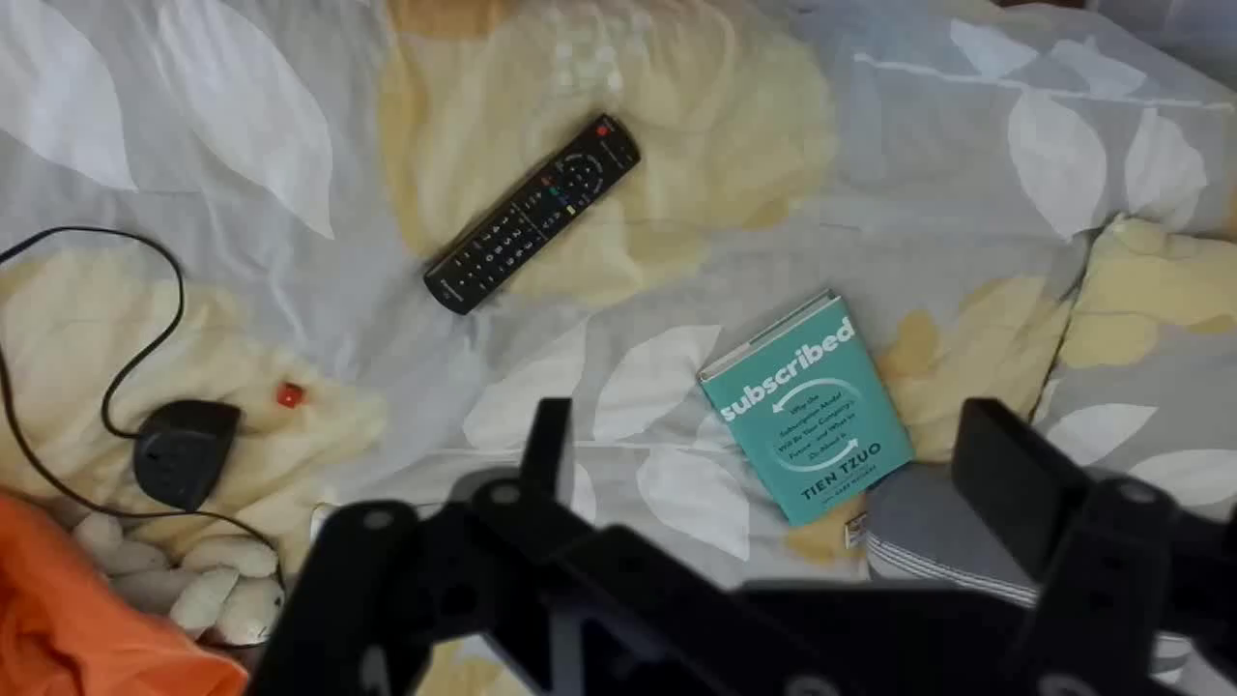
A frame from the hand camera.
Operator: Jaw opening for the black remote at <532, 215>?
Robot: 53 millimeters, roughly.
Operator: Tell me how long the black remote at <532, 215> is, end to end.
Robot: I make the black remote at <532, 215> about 215 millimeters.
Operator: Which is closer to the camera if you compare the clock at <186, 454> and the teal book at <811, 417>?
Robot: That would be the clock.
